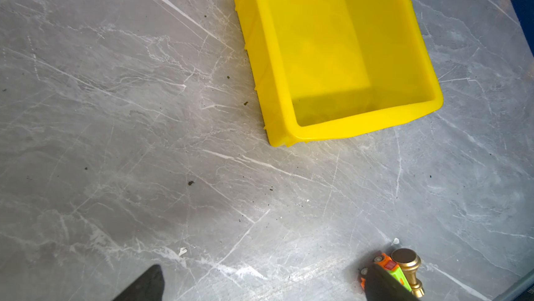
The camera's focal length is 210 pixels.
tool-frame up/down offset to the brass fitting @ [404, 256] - down 11.1cm
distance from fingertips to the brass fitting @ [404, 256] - 21.4cm
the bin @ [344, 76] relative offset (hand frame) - right 9.9cm / up 5.4cm / forward 22.7cm
